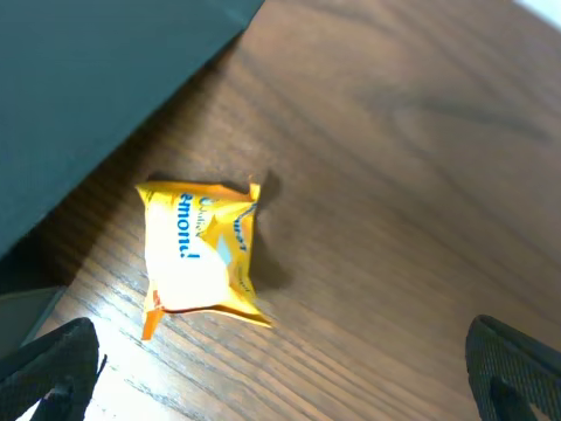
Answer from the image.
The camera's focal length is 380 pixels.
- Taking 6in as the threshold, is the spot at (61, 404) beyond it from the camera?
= nope
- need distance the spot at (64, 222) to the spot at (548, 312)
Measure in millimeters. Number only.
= 267
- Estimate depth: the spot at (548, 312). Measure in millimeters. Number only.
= 214
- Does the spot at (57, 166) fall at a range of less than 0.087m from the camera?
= nope
